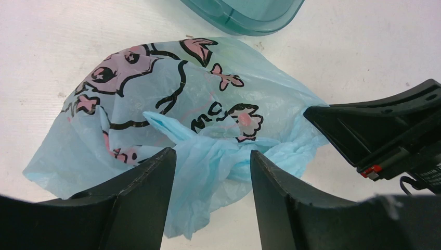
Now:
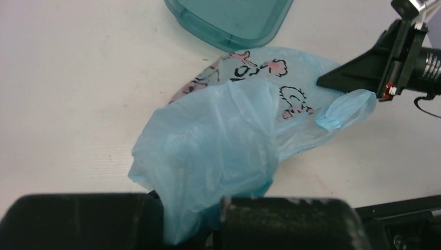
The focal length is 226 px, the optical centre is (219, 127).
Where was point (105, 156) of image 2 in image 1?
[25, 170]
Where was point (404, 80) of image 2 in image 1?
moved
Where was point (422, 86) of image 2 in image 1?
moved
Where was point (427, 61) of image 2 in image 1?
moved
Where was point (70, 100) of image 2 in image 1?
out of view
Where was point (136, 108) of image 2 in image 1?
hidden
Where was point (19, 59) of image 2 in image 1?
out of view
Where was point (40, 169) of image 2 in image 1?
out of view
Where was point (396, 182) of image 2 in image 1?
hidden
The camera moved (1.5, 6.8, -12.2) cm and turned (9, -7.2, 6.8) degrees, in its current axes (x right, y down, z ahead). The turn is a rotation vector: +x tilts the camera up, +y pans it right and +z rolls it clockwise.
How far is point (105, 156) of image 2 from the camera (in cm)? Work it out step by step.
Same point in image 1: (25, 170)
Lens distortion: small
Corrected for the turn = (25, 170) rotated by (-9, 7.2, -6.8) degrees = (70, 223)
Disparity in y = 223 - 156 = 67 px
Pixels from centre = 223 - 127 = 96 px
Depth = (focal length · move down - pixels from centre · move ahead) / disparity = (226 · 6.8 - 96 · (-12.2)) / 67 = (1536.8 - (-1171.2)) / 67 = 2708 / 67 = 40.4 cm
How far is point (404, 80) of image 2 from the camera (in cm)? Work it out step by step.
Same point in image 1: it moved, so can't triangulate
Depth by eye ≈ 27.5 cm
